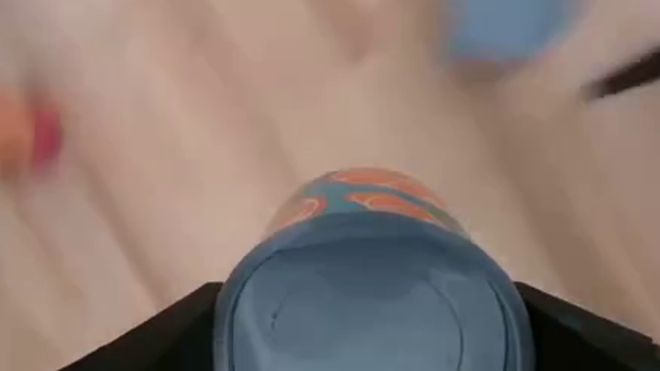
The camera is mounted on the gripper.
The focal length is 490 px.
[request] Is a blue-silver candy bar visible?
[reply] no
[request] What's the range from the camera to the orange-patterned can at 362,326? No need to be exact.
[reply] Its depth is about 10 cm.
